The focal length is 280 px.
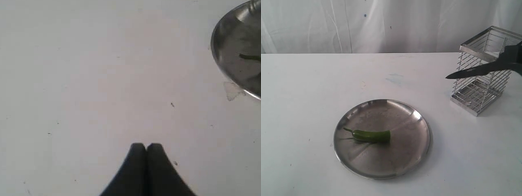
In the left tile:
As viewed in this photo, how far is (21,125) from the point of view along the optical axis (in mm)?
323

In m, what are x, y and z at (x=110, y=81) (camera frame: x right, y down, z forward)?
(-0.025, -0.021, 0.358)

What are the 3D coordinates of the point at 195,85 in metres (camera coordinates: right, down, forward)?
(0.075, -0.014, 0.322)

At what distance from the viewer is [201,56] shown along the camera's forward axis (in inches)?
14.27

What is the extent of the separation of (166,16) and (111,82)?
17.6 cm

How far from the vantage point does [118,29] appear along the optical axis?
45.4cm

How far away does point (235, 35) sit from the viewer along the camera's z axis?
1.219ft

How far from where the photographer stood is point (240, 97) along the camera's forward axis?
0.30m

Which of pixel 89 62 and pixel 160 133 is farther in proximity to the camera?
pixel 89 62

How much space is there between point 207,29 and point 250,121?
0.597 ft

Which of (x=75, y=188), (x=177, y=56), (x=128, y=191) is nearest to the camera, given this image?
(x=128, y=191)

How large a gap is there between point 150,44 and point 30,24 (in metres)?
0.25

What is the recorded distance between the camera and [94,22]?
0.49 meters

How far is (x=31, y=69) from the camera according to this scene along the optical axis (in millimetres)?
409

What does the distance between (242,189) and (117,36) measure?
29.3cm

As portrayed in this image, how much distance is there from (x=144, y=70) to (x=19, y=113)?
0.16 m

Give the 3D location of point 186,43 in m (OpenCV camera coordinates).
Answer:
(0.078, -0.076, 0.390)

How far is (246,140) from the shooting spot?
254 mm

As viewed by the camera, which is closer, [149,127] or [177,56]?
[149,127]

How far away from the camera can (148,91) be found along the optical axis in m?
0.33

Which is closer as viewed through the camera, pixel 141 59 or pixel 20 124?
pixel 20 124

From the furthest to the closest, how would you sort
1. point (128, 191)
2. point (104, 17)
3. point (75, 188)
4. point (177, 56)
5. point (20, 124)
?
point (104, 17) → point (177, 56) → point (20, 124) → point (75, 188) → point (128, 191)

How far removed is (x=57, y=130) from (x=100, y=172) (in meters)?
0.08
